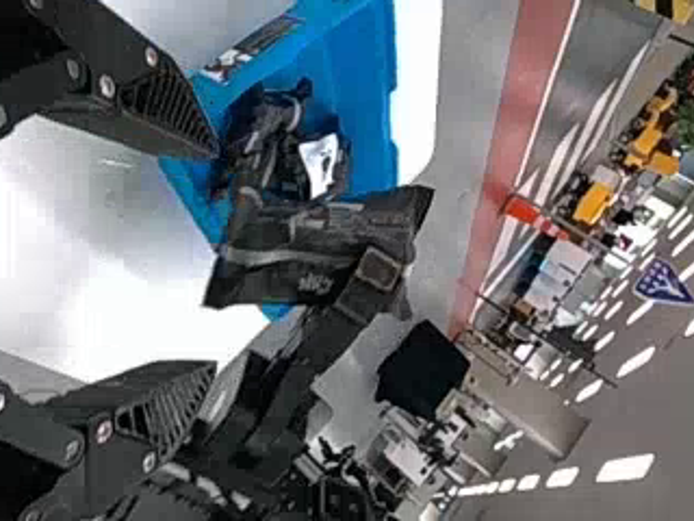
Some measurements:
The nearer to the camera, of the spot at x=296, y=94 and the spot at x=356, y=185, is the spot at x=296, y=94.
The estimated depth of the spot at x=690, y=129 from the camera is 8.1 m.
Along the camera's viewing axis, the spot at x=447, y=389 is 4.7 m out.
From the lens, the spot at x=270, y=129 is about 0.4 m away.
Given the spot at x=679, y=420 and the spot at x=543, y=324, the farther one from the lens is the spot at x=543, y=324.
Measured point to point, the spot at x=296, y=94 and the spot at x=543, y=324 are 7.8 m apart.
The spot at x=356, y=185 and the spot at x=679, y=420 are 5.2 m apart.
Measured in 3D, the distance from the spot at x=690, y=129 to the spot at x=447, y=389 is 7.2 m.
